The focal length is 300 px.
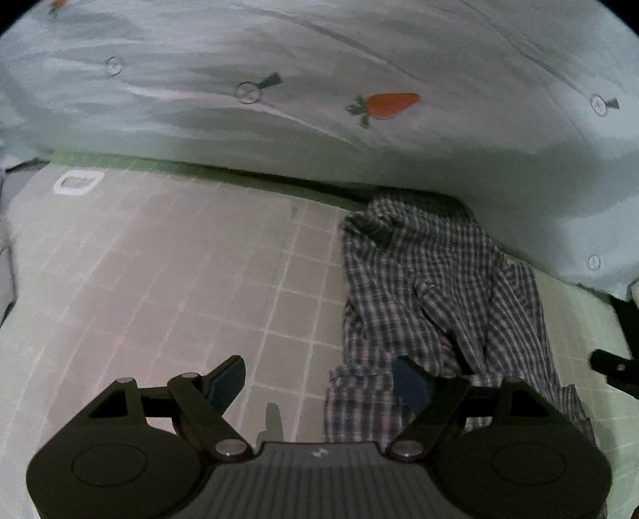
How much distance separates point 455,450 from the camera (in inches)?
2.16

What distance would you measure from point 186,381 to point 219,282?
16.8 cm

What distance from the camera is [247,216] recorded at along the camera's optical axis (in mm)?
307

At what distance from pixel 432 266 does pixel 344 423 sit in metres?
0.18

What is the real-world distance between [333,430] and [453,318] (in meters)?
0.13

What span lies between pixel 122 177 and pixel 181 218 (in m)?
0.13

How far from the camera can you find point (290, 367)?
0.22 metres

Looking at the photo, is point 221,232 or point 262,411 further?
point 221,232

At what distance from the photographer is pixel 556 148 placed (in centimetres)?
22.2

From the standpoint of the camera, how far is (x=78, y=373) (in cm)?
17.0

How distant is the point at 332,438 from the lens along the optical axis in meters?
0.18

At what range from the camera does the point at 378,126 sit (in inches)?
10.12

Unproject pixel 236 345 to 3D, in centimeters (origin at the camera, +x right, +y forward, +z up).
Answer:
(-6.4, 21.8, -4.3)

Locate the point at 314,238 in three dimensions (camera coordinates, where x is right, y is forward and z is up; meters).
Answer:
(-0.007, 0.306, 0.052)

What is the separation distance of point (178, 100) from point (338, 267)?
0.829 feet

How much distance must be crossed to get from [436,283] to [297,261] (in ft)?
0.44

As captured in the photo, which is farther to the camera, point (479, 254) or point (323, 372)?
point (479, 254)

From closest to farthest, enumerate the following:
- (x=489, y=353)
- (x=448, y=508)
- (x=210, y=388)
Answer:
(x=448, y=508) → (x=210, y=388) → (x=489, y=353)

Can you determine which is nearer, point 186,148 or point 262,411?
point 262,411

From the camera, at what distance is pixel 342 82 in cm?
23.1

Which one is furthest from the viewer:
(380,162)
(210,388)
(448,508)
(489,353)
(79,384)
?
(380,162)

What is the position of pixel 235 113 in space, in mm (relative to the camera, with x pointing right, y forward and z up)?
(-88, 260, 179)

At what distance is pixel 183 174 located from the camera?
331mm
